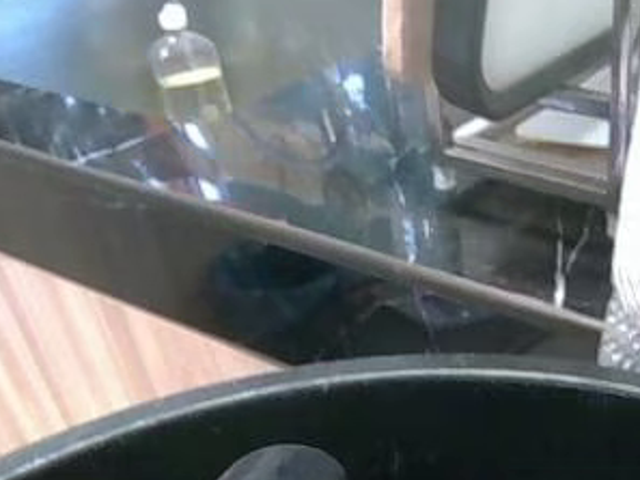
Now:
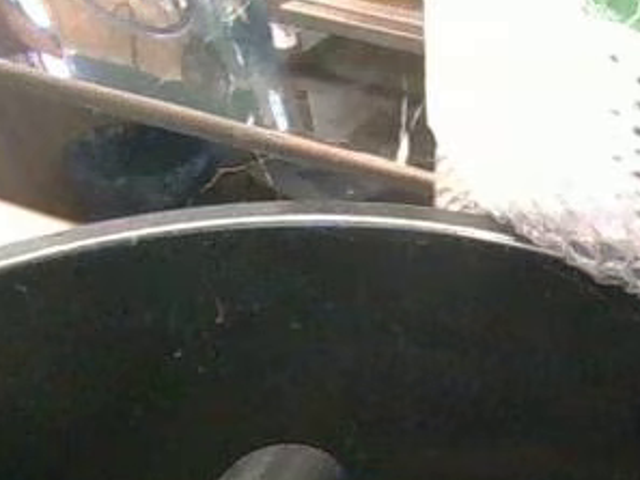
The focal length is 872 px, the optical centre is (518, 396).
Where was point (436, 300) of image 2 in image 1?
[617, 461]
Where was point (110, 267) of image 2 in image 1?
[301, 413]
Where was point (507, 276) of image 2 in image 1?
out of view
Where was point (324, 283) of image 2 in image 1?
[504, 437]
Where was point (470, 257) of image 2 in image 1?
out of view
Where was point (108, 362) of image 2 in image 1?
out of view
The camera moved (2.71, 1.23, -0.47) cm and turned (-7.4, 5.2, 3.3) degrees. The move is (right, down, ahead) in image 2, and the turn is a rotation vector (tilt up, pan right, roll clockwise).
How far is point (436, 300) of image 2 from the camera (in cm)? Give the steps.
In image 1: (617, 461)
Lens distortion: small
Corrected for the turn = (617, 461) rotated by (7.4, -5.2, -3.3) degrees = (538, 345)
Parallax in x = 538 - 436 = 102 px
Pixels from centre = 538 - 518 = 20 px
Depth = (focal length × move right - pixels from centre × move ahead) / parallax = (872 × 2.71 - 20 × (-0.47)) / 102 = (2363.12 - (-9.4)) / 102 = 2372.52 / 102 = 23.3 cm
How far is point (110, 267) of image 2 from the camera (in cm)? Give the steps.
In image 1: (301, 413)
Lens distortion: small
Corrected for the turn = (301, 413) rotated by (7.4, -5.2, -3.3) degrees = (211, 314)
Parallax in x = 211 - 110 = 101 px
Pixels from centre = 211 - 518 = -307 px
Depth = (focal length × move right - pixels from centre × move ahead) / parallax = (872 × 2.71 - (-307) × (-0.47)) / 101 = (2363.12 - 144.29) / 101 = 2218.83 / 101 = 22.0 cm
